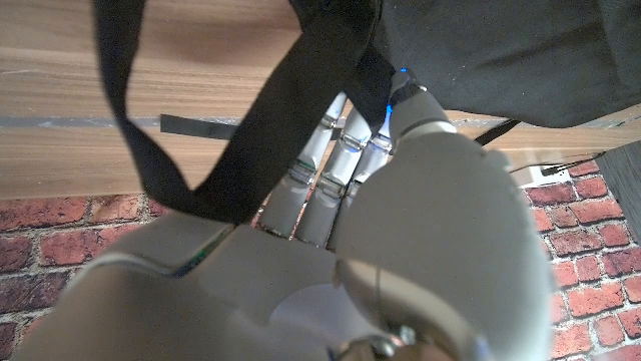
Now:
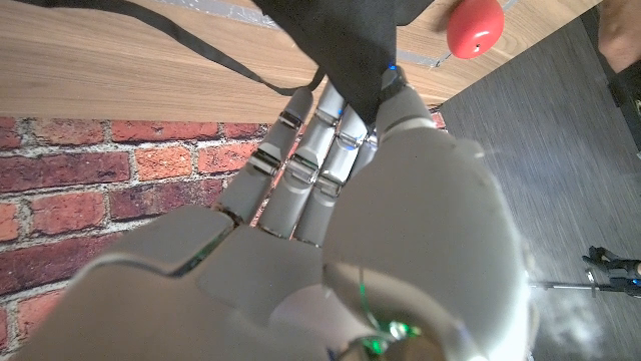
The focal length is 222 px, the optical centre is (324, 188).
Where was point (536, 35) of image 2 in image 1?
out of view
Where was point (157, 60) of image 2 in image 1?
hidden
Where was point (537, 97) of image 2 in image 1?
out of view
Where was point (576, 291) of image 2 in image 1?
out of view
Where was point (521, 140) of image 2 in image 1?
out of view
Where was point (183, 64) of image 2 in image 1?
hidden
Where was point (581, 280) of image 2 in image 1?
out of view
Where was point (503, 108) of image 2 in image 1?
out of view
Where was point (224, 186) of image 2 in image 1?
hidden
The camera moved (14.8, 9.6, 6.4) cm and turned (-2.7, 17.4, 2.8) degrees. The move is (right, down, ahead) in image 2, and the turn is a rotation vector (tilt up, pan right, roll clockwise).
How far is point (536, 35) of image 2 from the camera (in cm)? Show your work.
Match in image 1: out of view, so can't triangulate
Depth ≈ 48.3 cm
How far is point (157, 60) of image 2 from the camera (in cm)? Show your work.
Match in image 1: hidden, so can't triangulate
Depth ≈ 31.7 cm
